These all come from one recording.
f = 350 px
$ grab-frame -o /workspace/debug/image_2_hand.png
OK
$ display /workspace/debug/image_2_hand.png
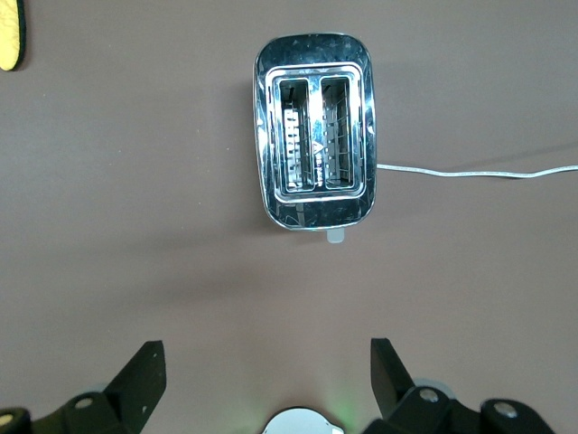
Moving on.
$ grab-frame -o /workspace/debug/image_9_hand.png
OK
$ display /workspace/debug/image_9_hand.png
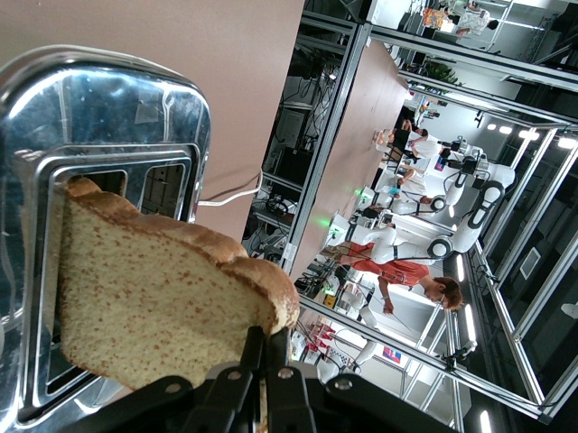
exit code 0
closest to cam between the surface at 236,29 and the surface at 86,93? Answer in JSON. {"answer": "surface at 86,93"}
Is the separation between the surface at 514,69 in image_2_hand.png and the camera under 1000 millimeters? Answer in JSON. {"answer": true}
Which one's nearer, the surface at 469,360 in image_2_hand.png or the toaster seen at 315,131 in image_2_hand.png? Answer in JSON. {"answer": "toaster seen at 315,131 in image_2_hand.png"}
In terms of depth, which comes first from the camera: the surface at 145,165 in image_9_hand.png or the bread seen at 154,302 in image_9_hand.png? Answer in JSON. {"answer": "bread seen at 154,302 in image_9_hand.png"}
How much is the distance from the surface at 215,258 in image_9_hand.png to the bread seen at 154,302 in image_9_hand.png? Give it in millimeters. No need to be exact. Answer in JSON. {"answer_mm": 45}
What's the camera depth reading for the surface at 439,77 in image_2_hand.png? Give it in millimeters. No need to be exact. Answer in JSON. {"answer_mm": 610}
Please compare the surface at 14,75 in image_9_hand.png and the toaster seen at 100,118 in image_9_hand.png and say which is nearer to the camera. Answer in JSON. {"answer": "surface at 14,75 in image_9_hand.png"}
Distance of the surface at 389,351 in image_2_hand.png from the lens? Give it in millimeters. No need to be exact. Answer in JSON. {"answer_mm": 132}
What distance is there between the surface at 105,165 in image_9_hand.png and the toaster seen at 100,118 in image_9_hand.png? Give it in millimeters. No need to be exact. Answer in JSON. {"answer_mm": 24}
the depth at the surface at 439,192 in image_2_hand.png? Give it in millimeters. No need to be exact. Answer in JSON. {"answer_mm": 645}
